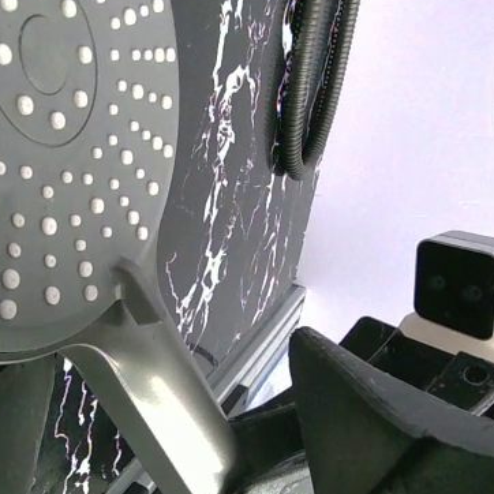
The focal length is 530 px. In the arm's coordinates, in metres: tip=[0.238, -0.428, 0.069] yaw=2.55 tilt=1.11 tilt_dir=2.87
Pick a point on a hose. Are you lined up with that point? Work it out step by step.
Hose: pixel (300, 103)
Spot straight below the gripper: (169, 337)
Offset right in the image ≈ 0.261 m
Offset up in the image ≈ -0.004 m
Image right, in the arm's axes = (cos(yaw), sin(yaw)) = (cos(2.55), sin(2.55)) = (-0.830, 0.558)
Image up, in the arm's axes = (-sin(yaw), cos(yaw)) = (-0.558, -0.830)
Move = offset right × image right + offset up × image up = 0.261 × (-0.830, 0.558) + (-0.004) × (-0.558, -0.830) = (-0.214, 0.149) m
Target = tip + move = (0.238, -0.428) + (-0.214, 0.149) = (0.024, -0.279) m
Distance to move = √((-0.214)² + 0.149²) = 0.261 m
Lined up (within 0.02 m)? 0.261 ≥ 0.02, so no
